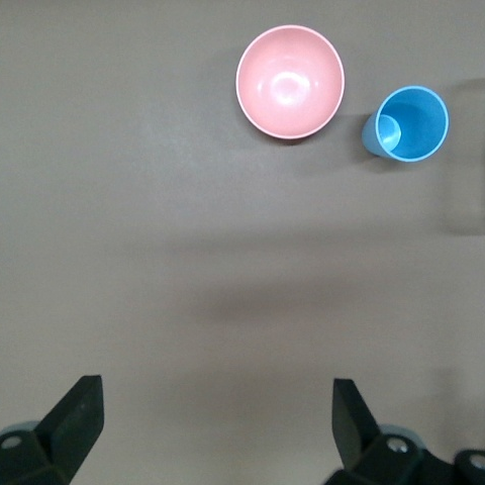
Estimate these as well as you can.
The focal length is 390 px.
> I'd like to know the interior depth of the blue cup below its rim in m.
0.101 m
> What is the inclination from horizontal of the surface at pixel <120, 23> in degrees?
0 degrees
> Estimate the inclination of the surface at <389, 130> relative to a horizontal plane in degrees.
4 degrees
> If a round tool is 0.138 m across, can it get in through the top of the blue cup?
nope
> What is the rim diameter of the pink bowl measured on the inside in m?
0.126 m
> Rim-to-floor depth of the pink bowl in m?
0.042 m
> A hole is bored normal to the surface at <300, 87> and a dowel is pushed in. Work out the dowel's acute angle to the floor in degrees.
78 degrees
